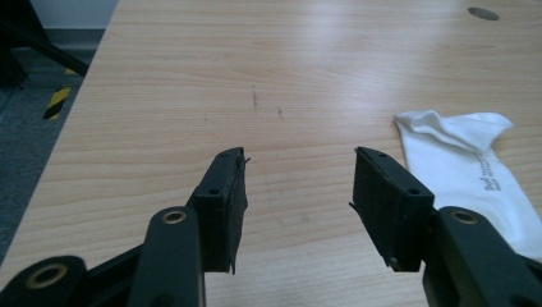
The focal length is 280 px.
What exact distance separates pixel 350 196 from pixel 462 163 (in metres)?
0.101

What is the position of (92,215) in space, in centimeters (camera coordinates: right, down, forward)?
(-10.7, 3.7, 16.5)

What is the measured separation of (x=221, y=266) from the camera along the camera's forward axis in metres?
0.076

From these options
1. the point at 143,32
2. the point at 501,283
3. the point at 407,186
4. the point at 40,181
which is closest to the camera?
the point at 501,283

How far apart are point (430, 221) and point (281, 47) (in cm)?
27.8

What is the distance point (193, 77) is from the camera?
0.262m

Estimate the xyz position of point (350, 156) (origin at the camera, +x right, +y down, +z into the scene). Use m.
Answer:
(0.062, 0.002, 0.216)

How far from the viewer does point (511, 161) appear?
23.0cm

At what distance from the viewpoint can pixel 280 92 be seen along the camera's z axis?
0.259m

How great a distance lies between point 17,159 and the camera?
2.922 ft

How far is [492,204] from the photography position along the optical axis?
0.193 metres

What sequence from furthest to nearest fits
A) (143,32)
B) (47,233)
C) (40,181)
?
(143,32) → (40,181) → (47,233)

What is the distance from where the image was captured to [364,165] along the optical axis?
0.094 m

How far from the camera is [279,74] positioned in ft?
0.914

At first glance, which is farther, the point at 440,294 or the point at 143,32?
the point at 143,32

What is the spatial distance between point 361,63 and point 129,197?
10.44 inches

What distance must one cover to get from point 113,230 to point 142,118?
3.77 inches

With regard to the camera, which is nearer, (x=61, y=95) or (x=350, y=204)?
(x=350, y=204)

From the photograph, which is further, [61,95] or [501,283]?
[61,95]

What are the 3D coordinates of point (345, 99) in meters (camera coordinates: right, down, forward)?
(0.071, -0.052, 0.263)

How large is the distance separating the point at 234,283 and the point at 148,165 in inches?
3.92

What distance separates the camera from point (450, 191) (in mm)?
195

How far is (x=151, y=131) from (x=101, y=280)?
0.168 m
